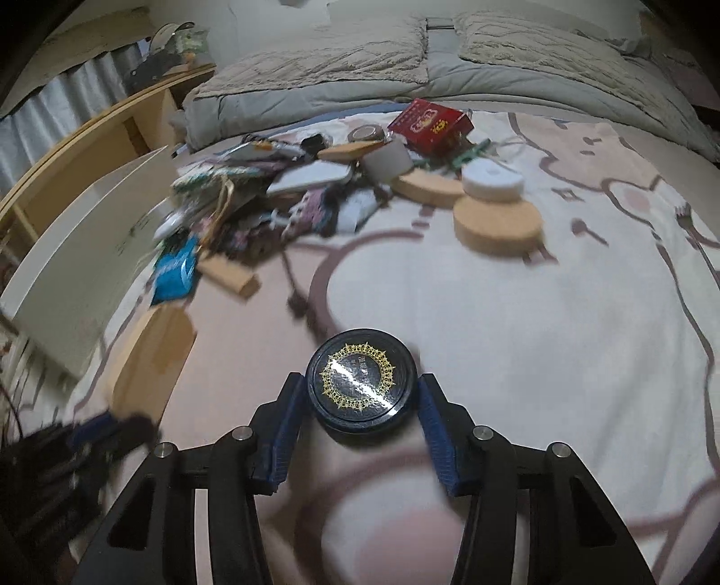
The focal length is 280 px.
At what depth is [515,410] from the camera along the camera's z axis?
10.4 centimetres

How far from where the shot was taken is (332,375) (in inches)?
4.43

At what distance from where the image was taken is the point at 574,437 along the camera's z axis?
0.284 ft

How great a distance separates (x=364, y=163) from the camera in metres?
0.21

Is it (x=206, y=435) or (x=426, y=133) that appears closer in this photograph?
(x=206, y=435)

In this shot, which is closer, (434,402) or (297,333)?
(434,402)

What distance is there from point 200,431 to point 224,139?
85.0 centimetres

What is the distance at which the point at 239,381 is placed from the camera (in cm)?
14.0

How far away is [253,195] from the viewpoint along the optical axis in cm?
24.0

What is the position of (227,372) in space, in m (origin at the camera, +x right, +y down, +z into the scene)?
(-0.079, 0.037, 0.145)

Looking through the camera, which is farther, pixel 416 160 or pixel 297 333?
pixel 416 160

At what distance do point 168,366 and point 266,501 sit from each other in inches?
4.10

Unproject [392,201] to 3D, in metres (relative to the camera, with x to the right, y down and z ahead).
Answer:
(0.025, -0.093, 0.226)

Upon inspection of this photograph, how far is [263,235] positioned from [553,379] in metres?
0.22

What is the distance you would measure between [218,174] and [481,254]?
0.22 meters

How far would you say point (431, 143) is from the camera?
0.22m

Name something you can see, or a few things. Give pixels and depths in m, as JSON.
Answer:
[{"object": "red box", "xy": [429, 124], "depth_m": 0.229}, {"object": "white puck", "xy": [493, 182], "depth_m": 0.172}, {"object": "wooden disc", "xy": [497, 222], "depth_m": 0.163}]

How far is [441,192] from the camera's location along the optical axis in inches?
7.83
